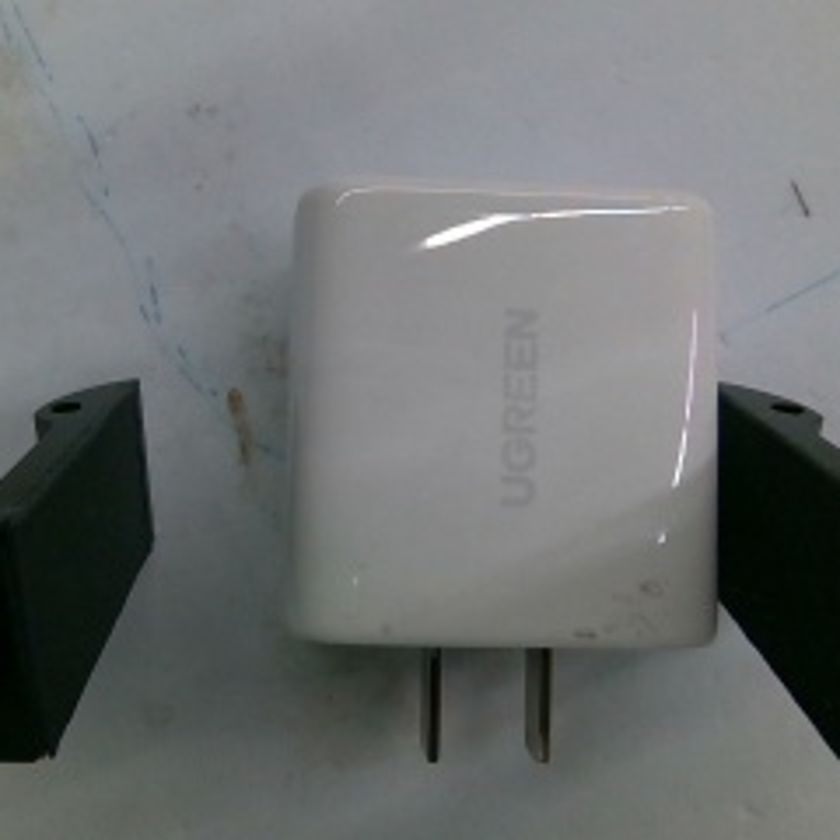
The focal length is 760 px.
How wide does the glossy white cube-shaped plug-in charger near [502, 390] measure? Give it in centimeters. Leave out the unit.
4.3

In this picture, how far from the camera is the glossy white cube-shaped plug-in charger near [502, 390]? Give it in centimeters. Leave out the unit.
8.1

